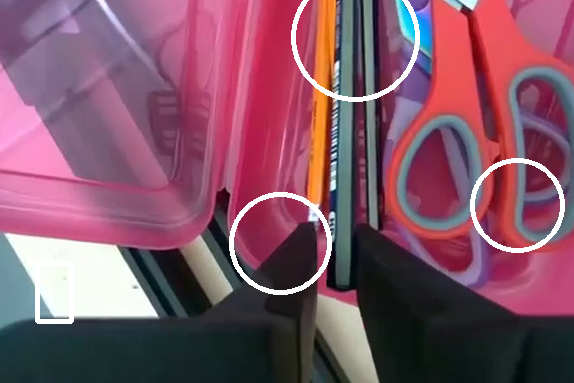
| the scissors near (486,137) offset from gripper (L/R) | Right by 0.058 metres. |
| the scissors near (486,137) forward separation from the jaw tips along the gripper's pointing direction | 0.039 metres. |
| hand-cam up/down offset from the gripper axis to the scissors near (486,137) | Up by 0.021 metres. |
